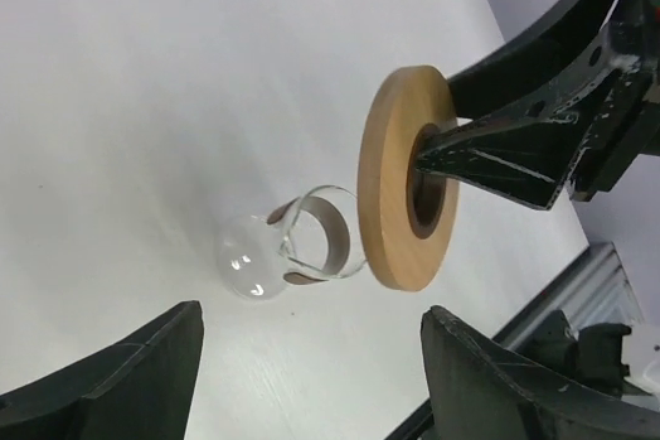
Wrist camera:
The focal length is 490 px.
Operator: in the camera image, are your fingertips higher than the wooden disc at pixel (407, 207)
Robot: no
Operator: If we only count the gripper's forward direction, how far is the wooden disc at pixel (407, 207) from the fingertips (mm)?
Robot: 102 millimetres
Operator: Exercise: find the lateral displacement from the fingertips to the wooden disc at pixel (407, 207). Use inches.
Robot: right by 2.0 inches
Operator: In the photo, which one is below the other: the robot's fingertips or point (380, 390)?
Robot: point (380, 390)
